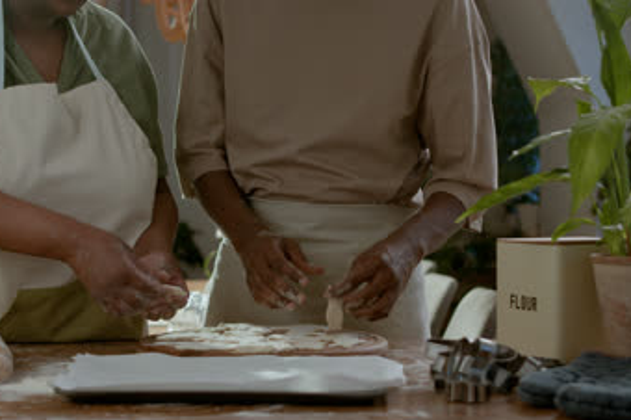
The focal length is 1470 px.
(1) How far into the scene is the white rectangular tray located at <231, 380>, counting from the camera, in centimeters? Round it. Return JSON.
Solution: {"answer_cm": 164}
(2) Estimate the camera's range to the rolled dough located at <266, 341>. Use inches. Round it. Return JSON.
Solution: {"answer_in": 81}
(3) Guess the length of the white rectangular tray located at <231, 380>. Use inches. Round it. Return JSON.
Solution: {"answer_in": 15}
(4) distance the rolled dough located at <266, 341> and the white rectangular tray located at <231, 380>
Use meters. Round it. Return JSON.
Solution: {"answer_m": 0.42}
